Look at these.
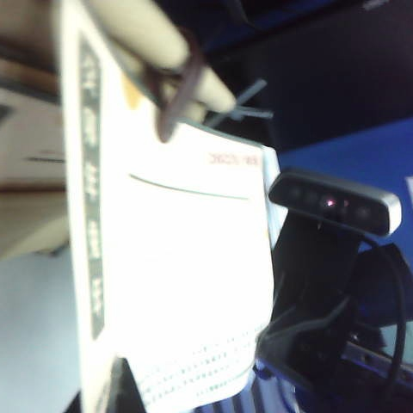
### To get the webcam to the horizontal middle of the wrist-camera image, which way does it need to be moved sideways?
Left

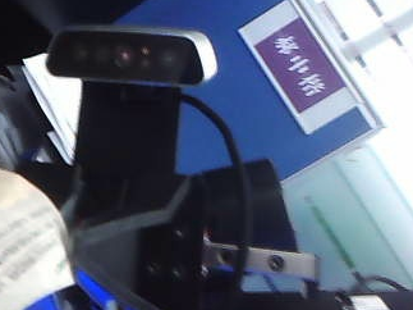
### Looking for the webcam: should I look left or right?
Left

